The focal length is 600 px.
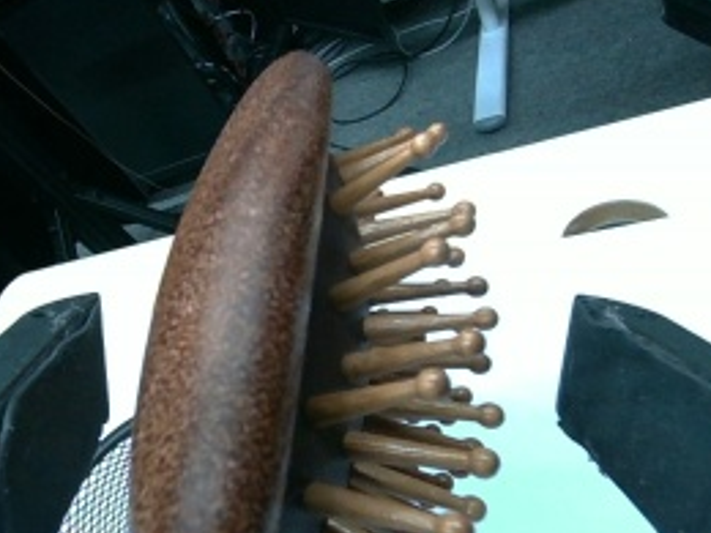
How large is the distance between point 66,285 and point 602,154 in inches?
17.29

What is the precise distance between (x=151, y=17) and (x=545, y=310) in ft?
4.417

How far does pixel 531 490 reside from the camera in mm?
228

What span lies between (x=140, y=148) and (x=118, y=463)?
1536 millimetres

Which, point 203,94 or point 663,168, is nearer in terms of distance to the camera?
point 663,168

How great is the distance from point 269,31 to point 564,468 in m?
1.924

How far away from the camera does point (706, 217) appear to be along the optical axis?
0.270 meters

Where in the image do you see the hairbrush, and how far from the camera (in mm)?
[250, 373], 58 mm

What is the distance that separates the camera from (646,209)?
0.317 meters

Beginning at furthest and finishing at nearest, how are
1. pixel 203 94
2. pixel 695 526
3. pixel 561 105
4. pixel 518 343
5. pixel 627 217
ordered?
pixel 203 94 → pixel 561 105 → pixel 627 217 → pixel 518 343 → pixel 695 526

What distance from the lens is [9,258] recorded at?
56.82 inches

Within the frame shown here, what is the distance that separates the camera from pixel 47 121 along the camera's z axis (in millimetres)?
1370

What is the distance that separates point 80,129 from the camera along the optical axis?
1.457 m

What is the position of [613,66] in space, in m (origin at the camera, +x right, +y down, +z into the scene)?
(0.532, -0.416, 1.331)

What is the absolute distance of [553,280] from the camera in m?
0.282

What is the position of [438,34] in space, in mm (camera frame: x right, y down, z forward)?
(224, -647, 1719)

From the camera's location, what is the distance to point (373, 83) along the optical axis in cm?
171.2

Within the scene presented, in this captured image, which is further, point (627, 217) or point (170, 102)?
point (170, 102)
